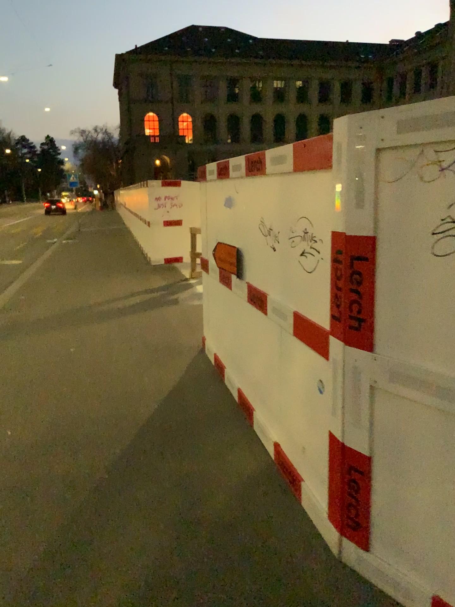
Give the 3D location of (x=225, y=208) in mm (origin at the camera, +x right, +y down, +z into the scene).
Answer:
(-12, -770, 4438)

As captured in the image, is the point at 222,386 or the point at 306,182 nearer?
the point at 306,182

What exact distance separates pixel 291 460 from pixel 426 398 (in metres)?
1.32

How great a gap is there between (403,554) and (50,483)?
219cm

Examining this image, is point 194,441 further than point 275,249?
Yes

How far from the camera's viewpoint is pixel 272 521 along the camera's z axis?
2.85m

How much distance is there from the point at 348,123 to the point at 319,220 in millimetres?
556

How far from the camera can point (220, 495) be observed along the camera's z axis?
311cm

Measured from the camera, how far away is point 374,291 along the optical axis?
2180 mm

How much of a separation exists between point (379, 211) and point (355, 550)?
1626 mm

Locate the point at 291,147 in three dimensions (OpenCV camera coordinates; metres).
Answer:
(0.34, -0.79, 2.69)

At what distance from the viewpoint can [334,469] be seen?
2.49 metres

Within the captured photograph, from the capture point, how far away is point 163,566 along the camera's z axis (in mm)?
2531

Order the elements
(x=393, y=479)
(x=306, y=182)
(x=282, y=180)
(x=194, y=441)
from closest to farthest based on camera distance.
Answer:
(x=393, y=479)
(x=306, y=182)
(x=282, y=180)
(x=194, y=441)

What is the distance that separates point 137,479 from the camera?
3305mm

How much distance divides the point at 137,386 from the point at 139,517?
77.8 inches

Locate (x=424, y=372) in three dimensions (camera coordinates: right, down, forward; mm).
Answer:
(781, 298, 2006)

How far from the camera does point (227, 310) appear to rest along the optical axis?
181 inches

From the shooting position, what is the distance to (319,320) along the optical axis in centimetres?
265

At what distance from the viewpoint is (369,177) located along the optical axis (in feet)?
6.89

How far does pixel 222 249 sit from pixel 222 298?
0.46 meters

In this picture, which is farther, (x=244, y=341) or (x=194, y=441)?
(x=244, y=341)

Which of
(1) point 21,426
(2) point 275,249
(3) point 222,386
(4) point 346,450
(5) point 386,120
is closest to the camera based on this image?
(5) point 386,120
